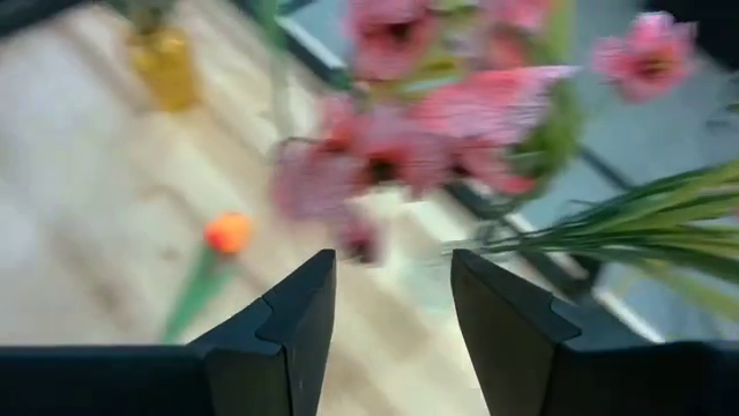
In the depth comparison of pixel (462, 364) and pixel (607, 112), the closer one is pixel (462, 364).
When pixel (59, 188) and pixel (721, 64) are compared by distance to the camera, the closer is pixel (59, 188).
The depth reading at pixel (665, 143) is 1.66m.
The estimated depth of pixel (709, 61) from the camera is 1.93m.
